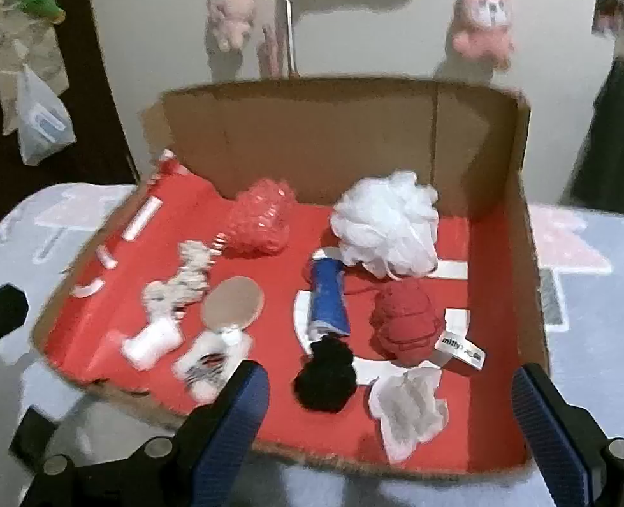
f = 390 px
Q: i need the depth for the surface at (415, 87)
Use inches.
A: 11.8 in
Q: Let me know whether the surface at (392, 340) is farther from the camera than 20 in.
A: No
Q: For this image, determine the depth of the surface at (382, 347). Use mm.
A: 274 mm
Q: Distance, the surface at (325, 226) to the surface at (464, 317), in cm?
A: 16.4 cm
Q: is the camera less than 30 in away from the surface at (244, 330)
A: Yes
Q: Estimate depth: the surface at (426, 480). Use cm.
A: 20.0 cm
